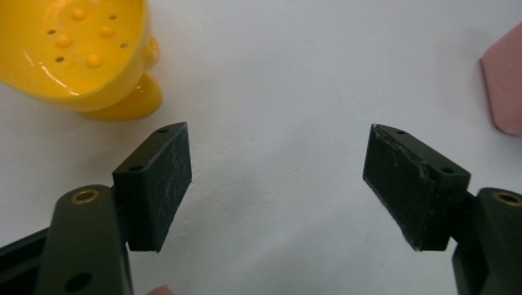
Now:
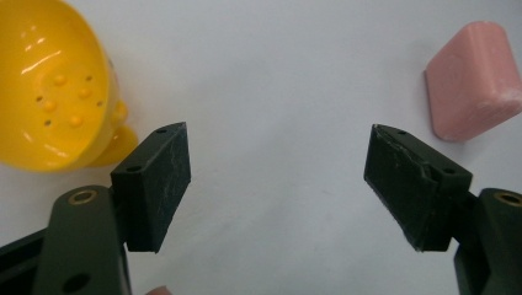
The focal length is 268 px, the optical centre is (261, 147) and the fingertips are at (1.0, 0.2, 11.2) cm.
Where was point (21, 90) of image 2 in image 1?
[31, 18]
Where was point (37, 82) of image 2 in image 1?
[51, 14]
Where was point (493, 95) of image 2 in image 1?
out of view
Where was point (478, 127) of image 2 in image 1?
out of view
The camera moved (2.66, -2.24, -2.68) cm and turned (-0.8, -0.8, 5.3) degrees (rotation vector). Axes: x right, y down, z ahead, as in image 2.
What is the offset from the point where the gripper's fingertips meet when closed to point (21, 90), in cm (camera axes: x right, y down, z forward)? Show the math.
Match in image 1: (31, 18)
Lens distortion: small
Corrected for the turn = (31, 18) rotated by (0.8, 0.8, -5.3) degrees = (25, 37)
Shift in y = 37 − 90 = -53 px
Pixels from centre = 37 − 147 = -110 px
Depth = (focal length × move down − pixels from centre × move ahead) ÷ shift = (268 × (-2.24) − (-110) × (-2.68)) ÷ (-53) = (-600.32 − 294.8) ÷ (-53) = -895.12 ÷ (-53) = 16.9 cm
Right of the camera ≈ -15.3 cm
Down from the camera ≈ -3.7 cm
From the fingertips = (right, down, depth) − fingertips = (-15.3, -3.7, 16.9) − (1.0, 0.2, 11.2) = (-16.3, -3.9, 5.7) cm
If I closed now, would that point be between the fingertips? no
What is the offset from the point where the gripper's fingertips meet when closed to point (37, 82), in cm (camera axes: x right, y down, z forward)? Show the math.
Match in image 1: (51, 14)
Lens distortion: small
Corrected for the turn = (51, 14) rotated by (0.8, 0.8, -5.3) degrees = (44, 31)
Shift in y = 31 − 82 = -51 px
Pixels from centre = 31 − 147 = -116 px
Depth = (focal length × move down − pixels from centre × move ahead) ÷ shift = (268 × (-2.24) − (-116) × (-2.68)) ÷ (-51) = (-600.32 − 310.88) ÷ (-51) = -911.2 ÷ (-51) = 17.9 cm
Right of the camera ≈ -15.1 cm
Down from the camera ≈ -4.4 cm
From the fingertips = (right, down, depth) − fingertips = (-15.1, -4.4, 17.9) − (1.0, 0.2, 11.2) = (-16.1, -4.6, 6.7) cm
If I closed now, would that point be between the fingertips? no
